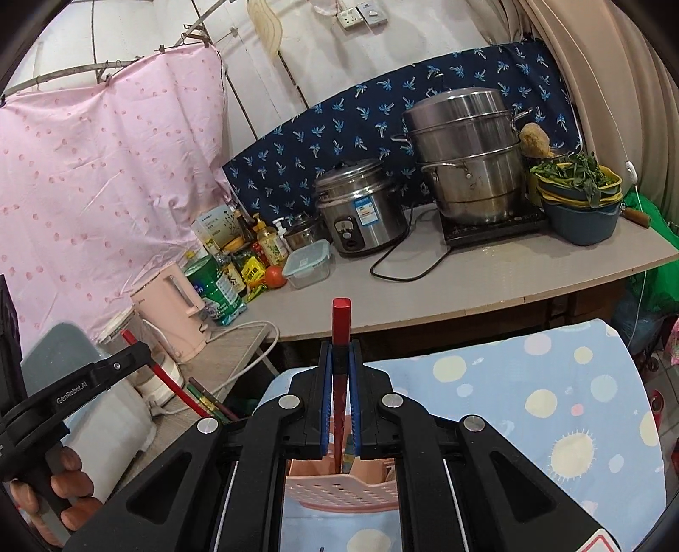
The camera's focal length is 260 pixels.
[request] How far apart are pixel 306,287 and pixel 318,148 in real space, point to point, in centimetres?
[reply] About 53.8cm, straight-line.
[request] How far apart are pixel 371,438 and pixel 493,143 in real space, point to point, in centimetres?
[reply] About 59.3cm, straight-line.
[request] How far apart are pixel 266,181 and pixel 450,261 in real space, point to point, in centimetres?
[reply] About 83.7cm, straight-line.
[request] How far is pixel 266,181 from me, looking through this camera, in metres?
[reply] 1.037m.
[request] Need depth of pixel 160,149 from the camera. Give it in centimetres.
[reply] Close to 72.5cm.
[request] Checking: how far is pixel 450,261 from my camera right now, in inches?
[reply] I'd estimate 22.5in.
